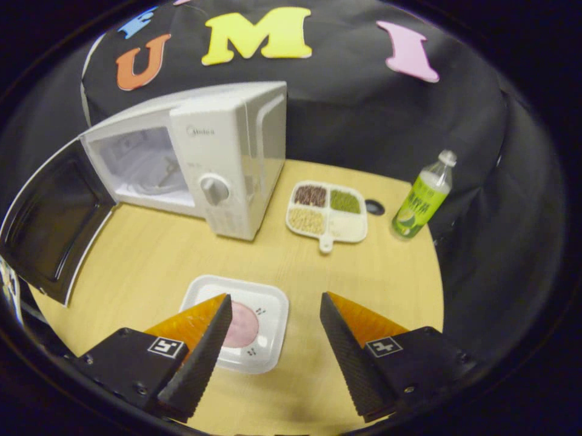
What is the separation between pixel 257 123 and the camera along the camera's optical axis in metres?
0.210

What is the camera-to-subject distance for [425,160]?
491 mm

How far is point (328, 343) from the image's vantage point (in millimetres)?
211

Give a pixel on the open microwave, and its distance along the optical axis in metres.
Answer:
[195, 163], 0.198 metres

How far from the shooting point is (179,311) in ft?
0.707

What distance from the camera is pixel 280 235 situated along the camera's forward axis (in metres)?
0.343

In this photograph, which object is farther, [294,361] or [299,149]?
[299,149]

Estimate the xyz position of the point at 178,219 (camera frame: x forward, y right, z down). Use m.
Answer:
(0.351, -0.230, 0.003)

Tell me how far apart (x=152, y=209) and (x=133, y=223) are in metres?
0.061

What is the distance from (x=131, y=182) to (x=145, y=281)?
310 mm

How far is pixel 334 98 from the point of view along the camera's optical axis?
414mm

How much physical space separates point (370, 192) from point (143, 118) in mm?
501

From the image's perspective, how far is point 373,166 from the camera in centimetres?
55.5

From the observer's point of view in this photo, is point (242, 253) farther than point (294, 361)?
Yes

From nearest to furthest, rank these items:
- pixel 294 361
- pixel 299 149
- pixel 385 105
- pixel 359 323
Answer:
pixel 359 323
pixel 294 361
pixel 385 105
pixel 299 149

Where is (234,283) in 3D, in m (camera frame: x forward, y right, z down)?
(0.256, -0.079, 0.108)

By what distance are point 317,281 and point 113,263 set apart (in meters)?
0.396

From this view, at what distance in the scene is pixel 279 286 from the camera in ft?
0.897

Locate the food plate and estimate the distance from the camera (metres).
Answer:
(238,324), 0.209 metres
